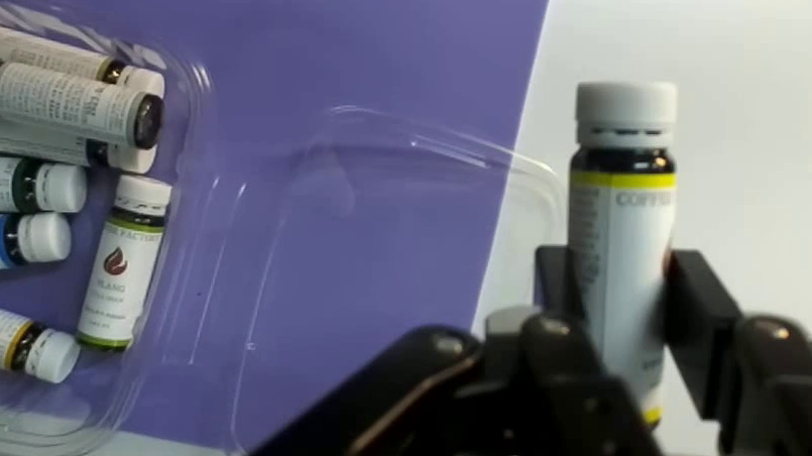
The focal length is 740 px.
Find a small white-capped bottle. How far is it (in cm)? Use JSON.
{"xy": [621, 203], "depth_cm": 15.3}
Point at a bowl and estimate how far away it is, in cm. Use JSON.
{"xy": [183, 121], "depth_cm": 34.5}
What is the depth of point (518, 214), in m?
0.37
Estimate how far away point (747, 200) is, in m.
0.38
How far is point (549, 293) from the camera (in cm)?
14.8
